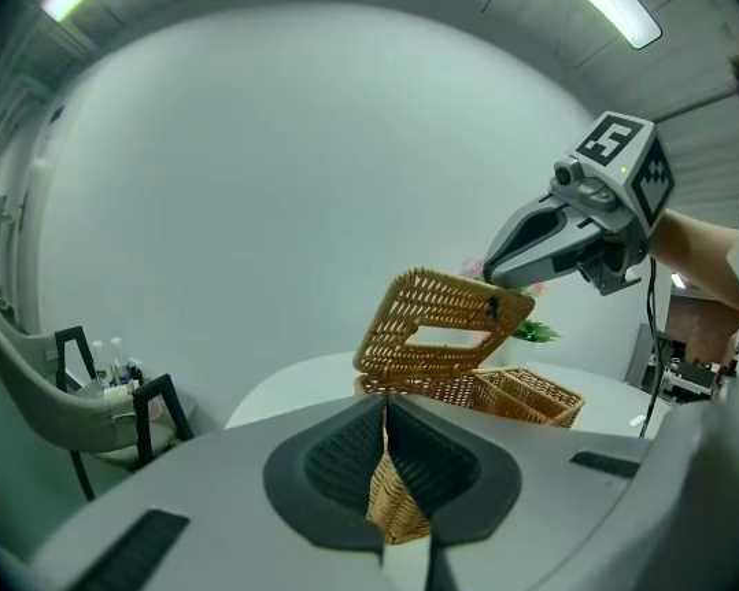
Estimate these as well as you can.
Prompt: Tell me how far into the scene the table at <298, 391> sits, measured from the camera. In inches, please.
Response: ~11.8 in.

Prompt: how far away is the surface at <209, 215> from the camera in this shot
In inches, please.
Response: ~21.6 in.

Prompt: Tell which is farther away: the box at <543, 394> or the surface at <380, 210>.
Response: The surface at <380, 210>.

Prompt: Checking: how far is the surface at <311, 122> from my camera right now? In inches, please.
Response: ~21.3 in.

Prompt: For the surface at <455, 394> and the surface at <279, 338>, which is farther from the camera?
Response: The surface at <279, 338>.

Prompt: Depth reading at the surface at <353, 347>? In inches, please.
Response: ~24.3 in.

